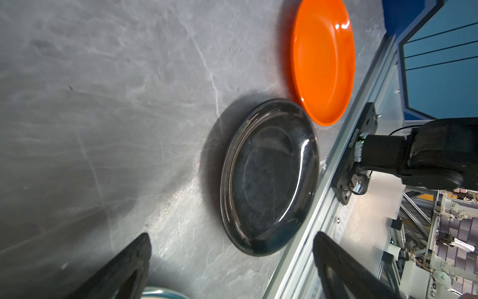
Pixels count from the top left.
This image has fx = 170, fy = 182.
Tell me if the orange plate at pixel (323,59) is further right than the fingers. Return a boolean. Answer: true
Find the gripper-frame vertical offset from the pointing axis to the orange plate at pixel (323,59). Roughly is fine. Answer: 9 cm up
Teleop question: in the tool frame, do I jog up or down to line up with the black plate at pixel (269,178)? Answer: down
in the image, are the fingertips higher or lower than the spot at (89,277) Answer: higher
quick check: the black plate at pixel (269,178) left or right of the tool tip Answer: right
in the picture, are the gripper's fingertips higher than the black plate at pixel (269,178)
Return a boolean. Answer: false
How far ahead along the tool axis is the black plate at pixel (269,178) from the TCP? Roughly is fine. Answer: 9 cm
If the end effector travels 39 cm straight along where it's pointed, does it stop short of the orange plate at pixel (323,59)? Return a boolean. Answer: false
